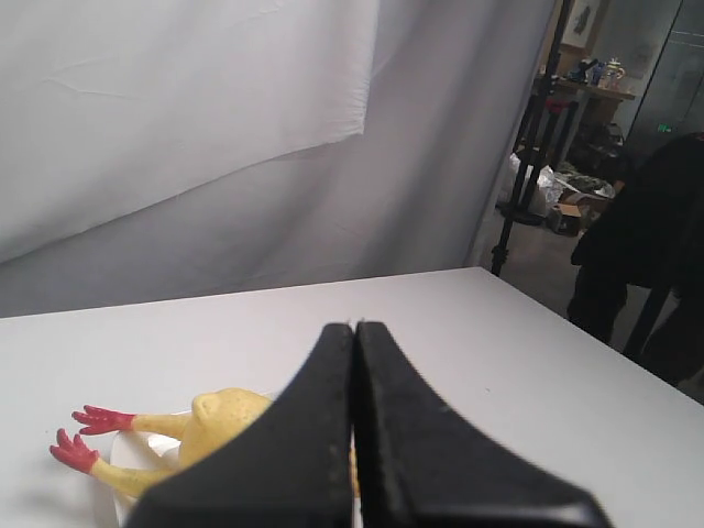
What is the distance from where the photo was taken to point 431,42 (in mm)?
1064

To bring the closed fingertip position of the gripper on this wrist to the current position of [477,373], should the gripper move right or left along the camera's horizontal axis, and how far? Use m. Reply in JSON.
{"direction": "right", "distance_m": 0.162}

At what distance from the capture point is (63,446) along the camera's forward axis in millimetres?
406

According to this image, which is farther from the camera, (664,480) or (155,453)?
(664,480)

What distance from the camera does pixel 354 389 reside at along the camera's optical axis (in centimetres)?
9.8

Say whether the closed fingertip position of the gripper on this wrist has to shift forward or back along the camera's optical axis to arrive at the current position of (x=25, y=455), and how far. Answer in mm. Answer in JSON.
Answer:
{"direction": "forward", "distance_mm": 323}

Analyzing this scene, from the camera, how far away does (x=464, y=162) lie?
1.28 metres

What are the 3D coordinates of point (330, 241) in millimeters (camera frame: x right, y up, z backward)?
(-39, -4, -1099)

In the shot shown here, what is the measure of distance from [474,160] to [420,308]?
0.60 meters

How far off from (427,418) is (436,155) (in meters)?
1.16

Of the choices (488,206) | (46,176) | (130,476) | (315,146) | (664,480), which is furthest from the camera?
(488,206)

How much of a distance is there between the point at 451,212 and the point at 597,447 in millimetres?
776

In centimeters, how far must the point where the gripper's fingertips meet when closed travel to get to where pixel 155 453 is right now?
39.2

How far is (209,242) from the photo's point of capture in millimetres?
924

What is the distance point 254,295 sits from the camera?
751 millimetres

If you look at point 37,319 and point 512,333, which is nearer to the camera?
point 37,319

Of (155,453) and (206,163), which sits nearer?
(155,453)

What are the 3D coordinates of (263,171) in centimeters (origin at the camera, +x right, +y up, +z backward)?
(-14.9, 11.8, -93.3)

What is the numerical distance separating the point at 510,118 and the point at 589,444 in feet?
2.98

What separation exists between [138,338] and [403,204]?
706 millimetres

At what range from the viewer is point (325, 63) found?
3.000ft

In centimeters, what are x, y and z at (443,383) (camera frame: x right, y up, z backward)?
(11.4, -17.4, -65.8)

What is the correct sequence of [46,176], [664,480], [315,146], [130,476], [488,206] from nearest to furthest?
[130,476] → [664,480] → [46,176] → [315,146] → [488,206]

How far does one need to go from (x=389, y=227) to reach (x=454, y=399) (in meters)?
0.60

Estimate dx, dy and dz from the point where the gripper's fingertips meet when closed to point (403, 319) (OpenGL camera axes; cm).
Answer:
(7.5, -8.3, -65.6)

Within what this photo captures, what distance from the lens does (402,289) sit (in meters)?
0.86

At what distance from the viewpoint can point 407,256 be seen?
4.188 feet
